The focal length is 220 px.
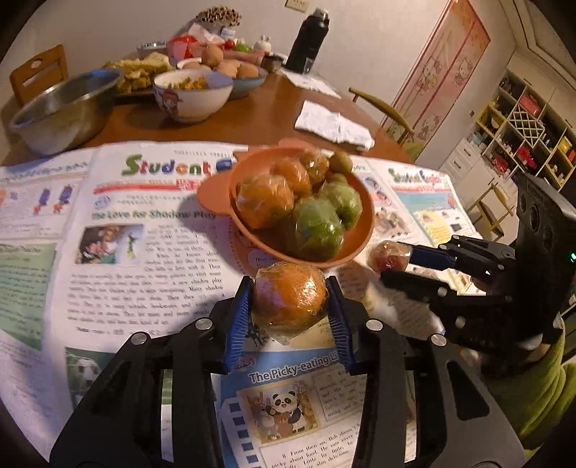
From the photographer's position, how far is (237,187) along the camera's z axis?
18.3 centimetres

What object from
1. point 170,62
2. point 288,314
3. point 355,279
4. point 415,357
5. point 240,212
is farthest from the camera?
point 170,62

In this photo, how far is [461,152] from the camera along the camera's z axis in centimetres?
218.1

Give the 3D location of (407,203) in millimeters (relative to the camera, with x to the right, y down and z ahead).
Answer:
(184, -41, 304)

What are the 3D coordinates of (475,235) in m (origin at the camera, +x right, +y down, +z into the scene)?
(0.408, 0.011, 0.353)

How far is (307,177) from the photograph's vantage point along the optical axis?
195 millimetres

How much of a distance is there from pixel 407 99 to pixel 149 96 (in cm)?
184.7

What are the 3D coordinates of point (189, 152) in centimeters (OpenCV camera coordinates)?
(-10.4, -8.3, 20.9)

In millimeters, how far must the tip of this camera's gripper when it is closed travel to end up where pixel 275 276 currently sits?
29

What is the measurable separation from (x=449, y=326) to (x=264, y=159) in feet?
0.706

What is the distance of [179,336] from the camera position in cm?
6.8

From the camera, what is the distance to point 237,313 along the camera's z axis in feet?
0.285

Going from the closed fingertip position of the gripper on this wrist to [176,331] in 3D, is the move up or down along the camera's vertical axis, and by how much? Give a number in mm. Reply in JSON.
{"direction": "down", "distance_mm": 28}

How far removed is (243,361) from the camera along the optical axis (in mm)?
117

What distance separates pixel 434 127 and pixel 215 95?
7.899 ft

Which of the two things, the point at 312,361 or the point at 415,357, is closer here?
the point at 415,357

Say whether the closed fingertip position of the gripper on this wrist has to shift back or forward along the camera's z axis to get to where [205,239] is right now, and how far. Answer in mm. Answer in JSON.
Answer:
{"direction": "forward", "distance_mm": 30}

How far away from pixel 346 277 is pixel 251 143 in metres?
0.199

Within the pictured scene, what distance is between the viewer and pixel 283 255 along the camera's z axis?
142mm

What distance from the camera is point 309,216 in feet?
0.492

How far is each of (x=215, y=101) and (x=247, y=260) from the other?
0.693 feet

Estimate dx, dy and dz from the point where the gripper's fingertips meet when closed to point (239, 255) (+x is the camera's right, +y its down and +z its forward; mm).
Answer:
(-36, -16, 33)

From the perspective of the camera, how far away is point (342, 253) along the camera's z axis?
176 millimetres

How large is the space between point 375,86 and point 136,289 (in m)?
1.692

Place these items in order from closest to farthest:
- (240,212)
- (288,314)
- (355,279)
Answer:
(288,314)
(240,212)
(355,279)

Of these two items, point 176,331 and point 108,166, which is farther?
point 108,166

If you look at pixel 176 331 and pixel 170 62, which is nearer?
pixel 176 331
